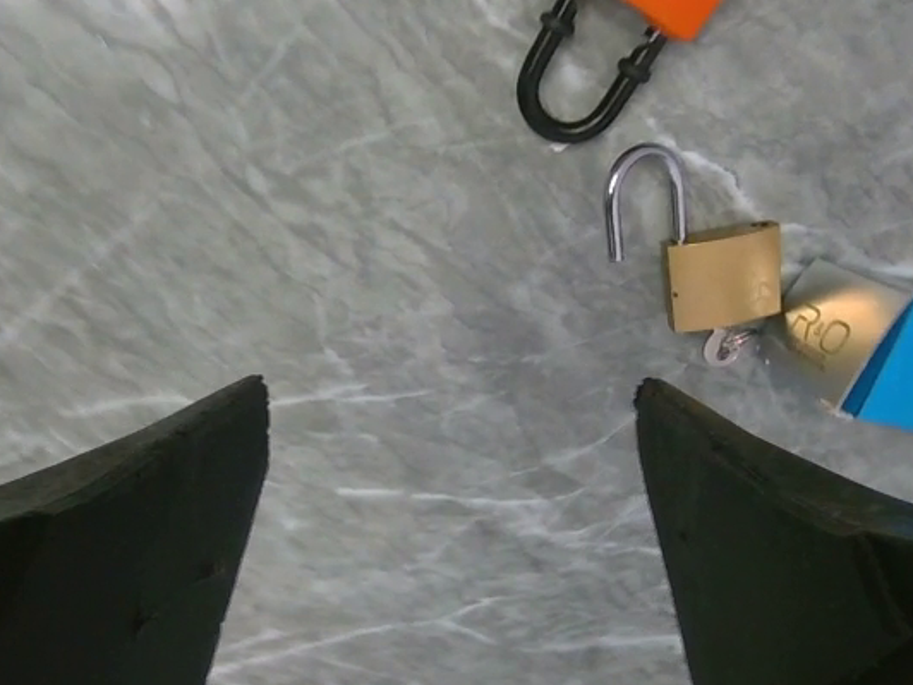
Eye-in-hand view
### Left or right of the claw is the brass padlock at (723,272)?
right

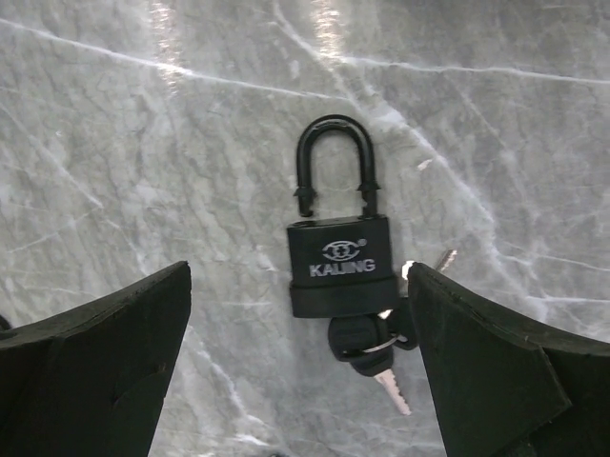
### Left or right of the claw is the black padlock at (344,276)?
right

